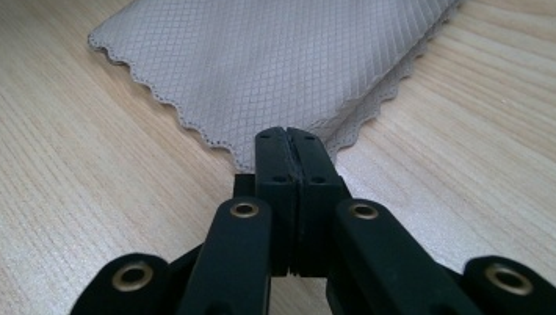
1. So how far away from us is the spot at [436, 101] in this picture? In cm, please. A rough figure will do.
Maybe 14 centimeters.
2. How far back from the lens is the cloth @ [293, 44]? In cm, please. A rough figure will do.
Estimated at 15 centimeters.
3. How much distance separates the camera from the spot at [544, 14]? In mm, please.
I'd estimate 161 millimeters.
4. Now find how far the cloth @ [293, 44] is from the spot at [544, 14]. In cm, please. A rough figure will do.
~12 centimeters
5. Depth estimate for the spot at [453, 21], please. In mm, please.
That's 159 millimeters.
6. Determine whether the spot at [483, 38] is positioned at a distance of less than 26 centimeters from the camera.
Yes.
